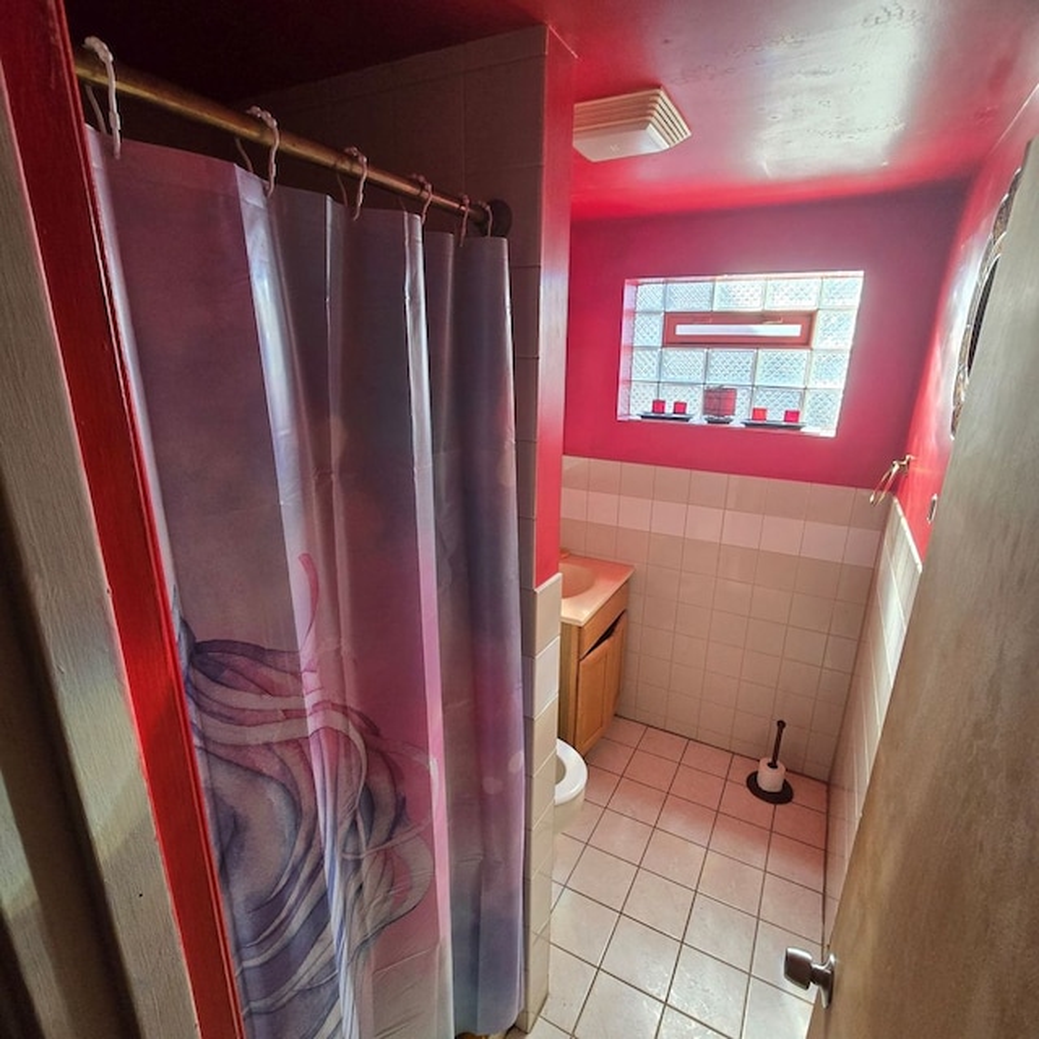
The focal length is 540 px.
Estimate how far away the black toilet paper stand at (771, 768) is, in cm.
221.5
